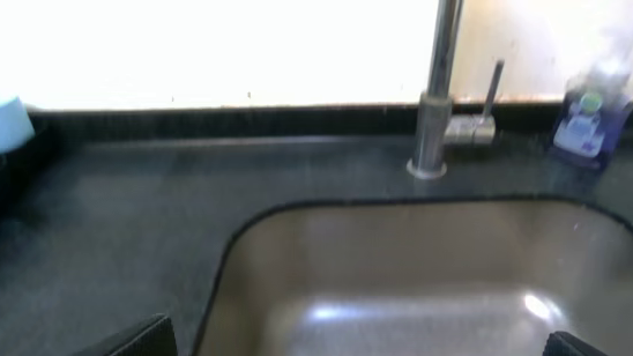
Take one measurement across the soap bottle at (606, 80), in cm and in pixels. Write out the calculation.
Physical size: about 18.0 cm
Edge pixels: (570, 161), (628, 33)
Apparent size = sqrt((628 - 570)^2 + (161 - 33)^2) = 141 px
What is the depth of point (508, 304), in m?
0.47
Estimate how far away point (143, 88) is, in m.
0.48
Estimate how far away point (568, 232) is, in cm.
44.0
